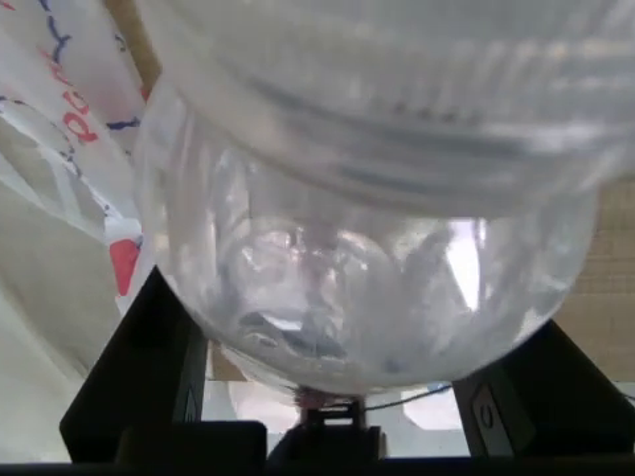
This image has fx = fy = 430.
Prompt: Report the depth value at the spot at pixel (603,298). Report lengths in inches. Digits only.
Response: 9.6

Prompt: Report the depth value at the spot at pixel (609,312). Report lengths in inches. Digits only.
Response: 9.7

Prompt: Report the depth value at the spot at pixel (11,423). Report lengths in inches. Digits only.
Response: 10.3

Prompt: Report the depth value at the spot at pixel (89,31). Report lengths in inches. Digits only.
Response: 7.0

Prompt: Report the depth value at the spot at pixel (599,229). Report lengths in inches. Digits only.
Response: 9.0

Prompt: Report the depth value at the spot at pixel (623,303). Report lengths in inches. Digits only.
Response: 9.6

